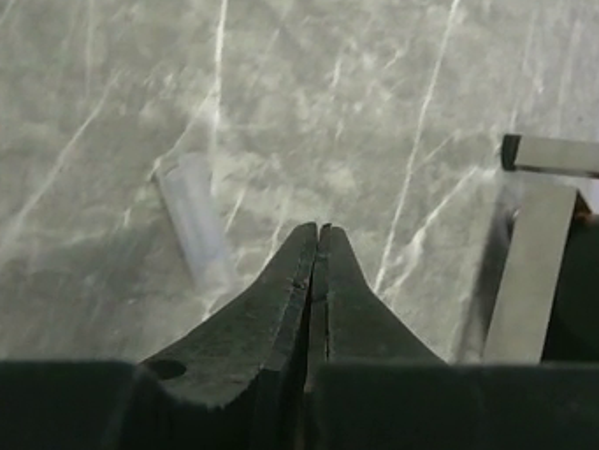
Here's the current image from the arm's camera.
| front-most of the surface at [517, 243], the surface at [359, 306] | The surface at [359, 306]. |
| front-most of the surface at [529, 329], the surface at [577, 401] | The surface at [577, 401]. |
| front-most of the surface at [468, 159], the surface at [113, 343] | The surface at [113, 343]. |
